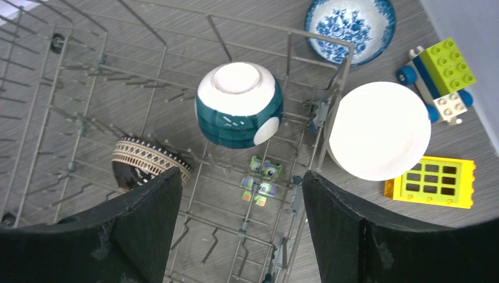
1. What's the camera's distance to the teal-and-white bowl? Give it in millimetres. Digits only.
276
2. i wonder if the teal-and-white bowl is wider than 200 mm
No.
